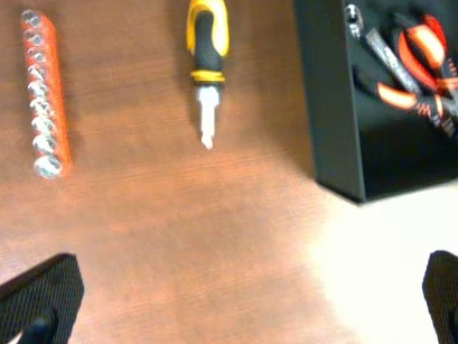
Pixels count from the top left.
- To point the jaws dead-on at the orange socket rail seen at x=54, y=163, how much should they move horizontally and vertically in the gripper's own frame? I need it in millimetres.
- left: 149 mm and down: 59 mm
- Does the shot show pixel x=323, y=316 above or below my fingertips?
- below
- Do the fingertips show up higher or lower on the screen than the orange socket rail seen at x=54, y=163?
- lower
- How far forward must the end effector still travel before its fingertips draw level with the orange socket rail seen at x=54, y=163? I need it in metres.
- approx. 0.164 m
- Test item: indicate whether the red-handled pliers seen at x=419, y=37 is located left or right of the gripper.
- right
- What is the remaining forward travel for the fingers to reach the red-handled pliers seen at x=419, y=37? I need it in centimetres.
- approx. 25.7 cm
